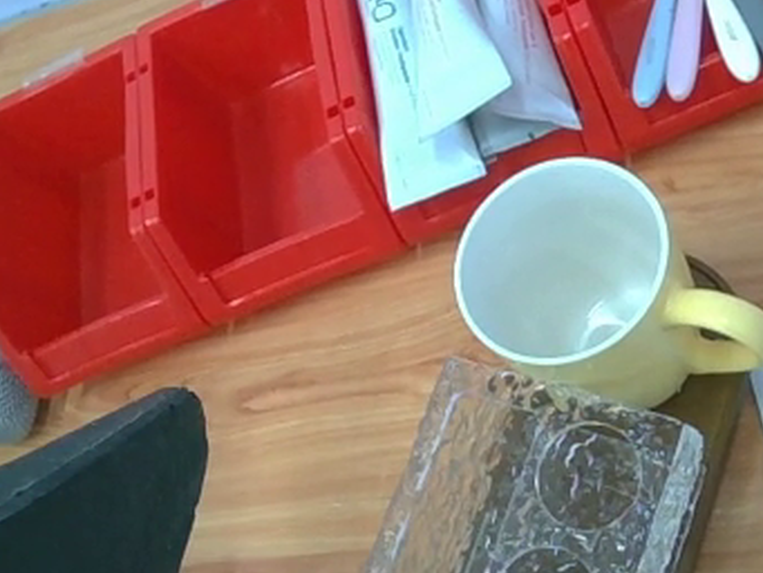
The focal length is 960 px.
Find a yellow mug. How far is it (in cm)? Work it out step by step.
Location: (587, 305)
Edge pixels: (495, 191), (679, 386)
Size in the image = sqrt((679 - 495)**2 + (386 - 191)**2) = 268 px
Real size ~ 10.6 cm
Depth = focal length * real size / size in the image = 960 * 10.6 / 268 = 38.0 cm
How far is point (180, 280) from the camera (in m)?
0.51
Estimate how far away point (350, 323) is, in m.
0.52
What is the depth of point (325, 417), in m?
0.51
